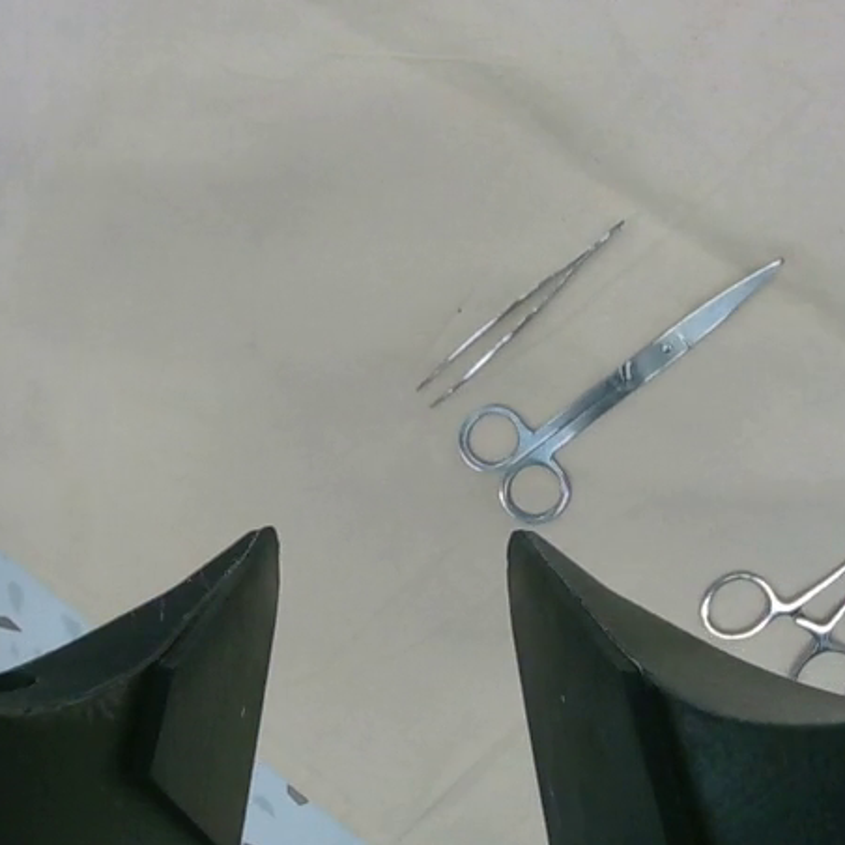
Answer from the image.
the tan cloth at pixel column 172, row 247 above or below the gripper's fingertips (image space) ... Above.
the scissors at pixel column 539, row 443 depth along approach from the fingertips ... 11.3 cm.
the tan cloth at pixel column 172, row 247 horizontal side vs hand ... Left.
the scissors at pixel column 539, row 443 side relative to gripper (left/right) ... Right.
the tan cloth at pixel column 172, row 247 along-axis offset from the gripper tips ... 20.2 cm.
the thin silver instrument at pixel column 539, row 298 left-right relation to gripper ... Right.
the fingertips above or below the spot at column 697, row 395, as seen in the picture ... Below.
